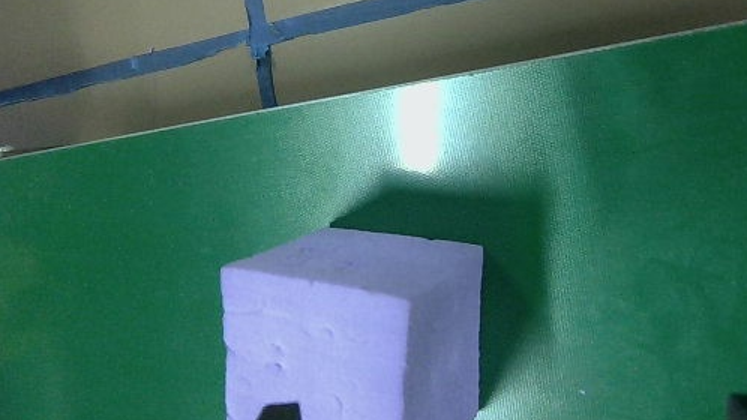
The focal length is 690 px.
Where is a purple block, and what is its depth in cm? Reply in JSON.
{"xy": [353, 324], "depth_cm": 18.8}
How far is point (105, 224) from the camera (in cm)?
27.9
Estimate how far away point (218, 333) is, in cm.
26.6
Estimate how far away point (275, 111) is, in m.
0.247
